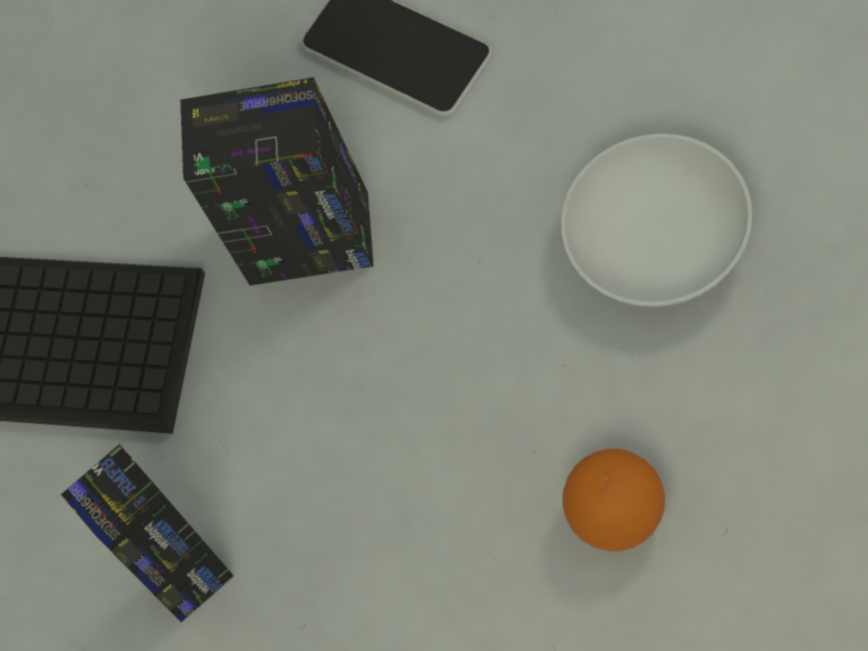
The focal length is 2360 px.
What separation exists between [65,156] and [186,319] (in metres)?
0.191

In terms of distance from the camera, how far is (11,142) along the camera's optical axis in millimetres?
1862

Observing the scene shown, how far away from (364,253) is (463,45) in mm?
193

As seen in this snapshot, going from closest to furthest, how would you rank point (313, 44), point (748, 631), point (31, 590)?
point (748, 631) < point (31, 590) < point (313, 44)

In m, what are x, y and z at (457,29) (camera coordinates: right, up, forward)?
(0.019, 0.230, 1.825)

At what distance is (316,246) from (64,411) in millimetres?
224

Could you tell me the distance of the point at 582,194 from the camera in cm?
171.5

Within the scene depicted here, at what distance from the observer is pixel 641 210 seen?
1.728 metres

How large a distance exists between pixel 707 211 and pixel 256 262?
33.3 centimetres

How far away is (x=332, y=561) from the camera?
166.7cm

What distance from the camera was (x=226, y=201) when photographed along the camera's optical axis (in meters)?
1.644

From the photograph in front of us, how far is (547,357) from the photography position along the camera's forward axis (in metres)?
1.699

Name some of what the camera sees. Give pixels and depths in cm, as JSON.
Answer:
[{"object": "bowl", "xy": [656, 220], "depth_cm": 172.2}]

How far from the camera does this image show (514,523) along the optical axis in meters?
1.652

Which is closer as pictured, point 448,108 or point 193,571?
point 193,571

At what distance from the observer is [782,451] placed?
1.636 m

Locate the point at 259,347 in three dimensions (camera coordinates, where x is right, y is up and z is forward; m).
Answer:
(-0.129, -0.016, 1.746)

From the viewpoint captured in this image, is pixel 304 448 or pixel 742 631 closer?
pixel 742 631
